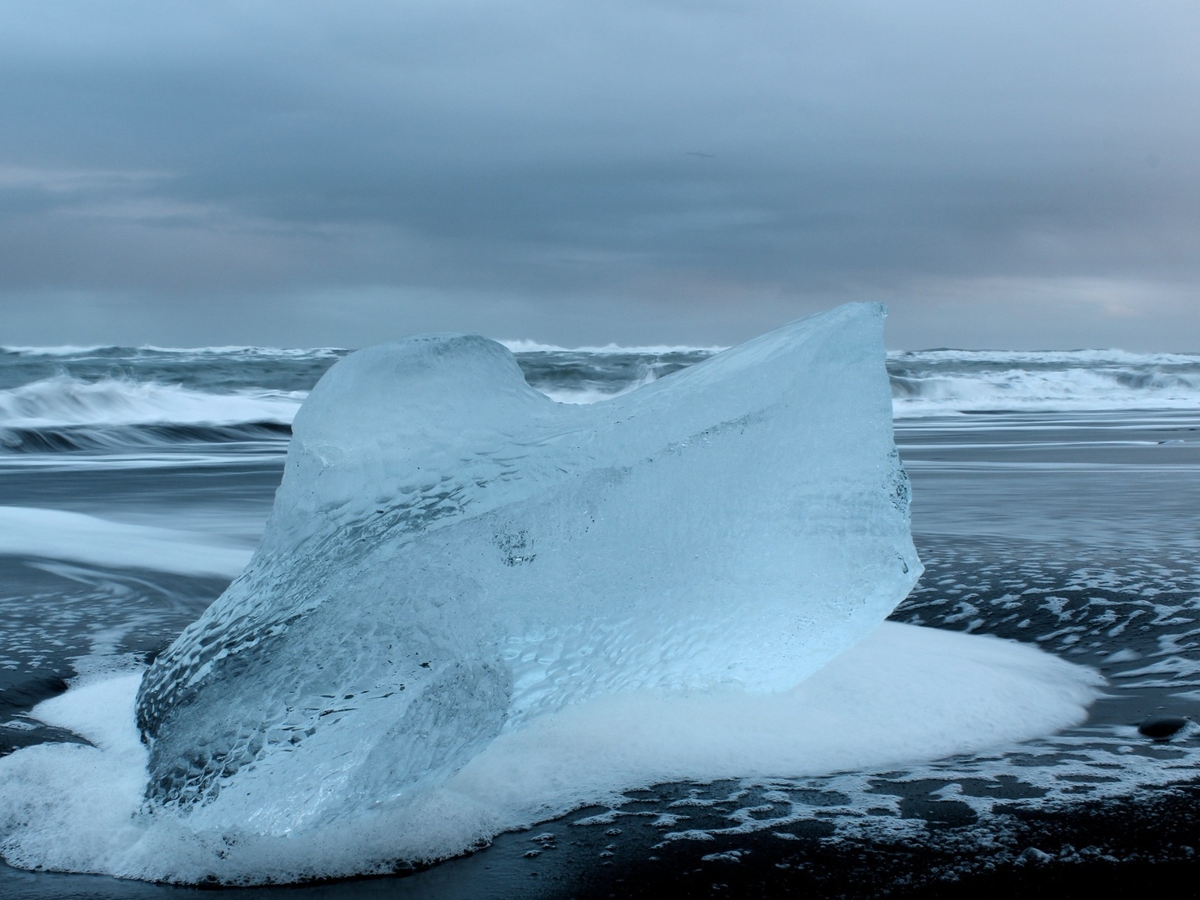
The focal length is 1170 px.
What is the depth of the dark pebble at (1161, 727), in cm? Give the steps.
Endpoints: (1137, 726), (1191, 722)
Physical size ~ 12.0 cm
Apparent size = sqrt((1191 - 1137)**2 + (726 - 722)**2) = 54 px
Distance from the camera = focal length * physical size / apparent size = 1170 * 12.0 / 54 = 260.0 cm
